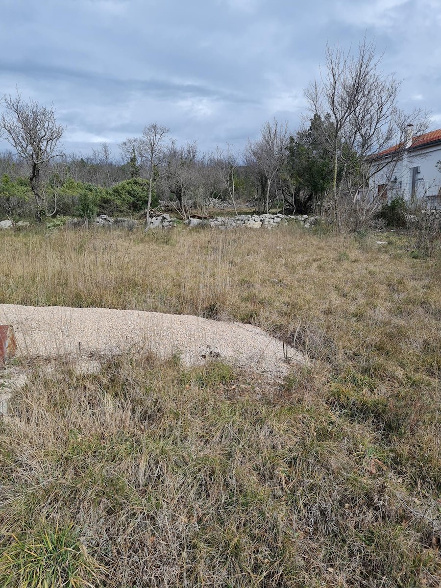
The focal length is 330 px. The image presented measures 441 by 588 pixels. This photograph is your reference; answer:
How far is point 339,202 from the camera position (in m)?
11.7

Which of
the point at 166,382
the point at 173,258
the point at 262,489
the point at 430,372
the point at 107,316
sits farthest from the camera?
the point at 173,258

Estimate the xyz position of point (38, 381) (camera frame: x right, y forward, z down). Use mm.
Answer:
(-1244, 2248, 601)

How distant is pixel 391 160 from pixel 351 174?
4.69 feet

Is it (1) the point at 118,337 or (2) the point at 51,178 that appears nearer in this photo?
(1) the point at 118,337

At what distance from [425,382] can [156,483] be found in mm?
2153

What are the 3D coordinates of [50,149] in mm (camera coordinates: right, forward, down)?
(-5416, 10492, -4603)

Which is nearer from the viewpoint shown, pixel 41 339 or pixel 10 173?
pixel 41 339

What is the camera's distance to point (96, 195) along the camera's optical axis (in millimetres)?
15602

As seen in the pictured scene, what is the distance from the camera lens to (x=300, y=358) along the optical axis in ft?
9.61

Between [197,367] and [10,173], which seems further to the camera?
[10,173]

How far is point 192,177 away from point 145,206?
2.95m

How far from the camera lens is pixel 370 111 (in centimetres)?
1147

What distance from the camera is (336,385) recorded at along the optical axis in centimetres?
251

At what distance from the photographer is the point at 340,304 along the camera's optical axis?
4328 mm

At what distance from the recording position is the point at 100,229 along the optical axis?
9172 mm

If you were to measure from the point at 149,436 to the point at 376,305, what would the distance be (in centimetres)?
353

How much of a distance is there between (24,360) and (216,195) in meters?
22.9

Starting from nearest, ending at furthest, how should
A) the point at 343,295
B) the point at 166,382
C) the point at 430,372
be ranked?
the point at 166,382 → the point at 430,372 → the point at 343,295

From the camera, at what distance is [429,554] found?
1400 millimetres

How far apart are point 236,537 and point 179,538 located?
250mm

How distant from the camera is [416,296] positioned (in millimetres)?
4656

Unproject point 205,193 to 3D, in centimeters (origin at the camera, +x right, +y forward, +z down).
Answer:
(-88, 1927, -590)
